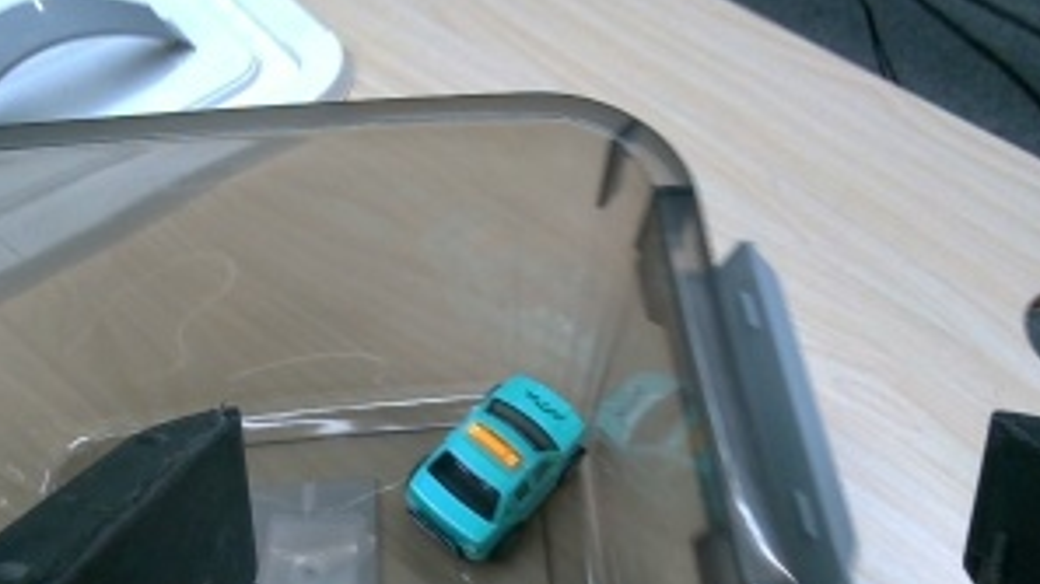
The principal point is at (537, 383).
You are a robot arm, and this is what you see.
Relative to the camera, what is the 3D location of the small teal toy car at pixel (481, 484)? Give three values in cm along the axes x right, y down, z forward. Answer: (-1.8, 3.2, 24.2)
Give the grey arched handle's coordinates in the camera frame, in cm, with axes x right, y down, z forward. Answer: (-21.0, -16.0, 33.0)
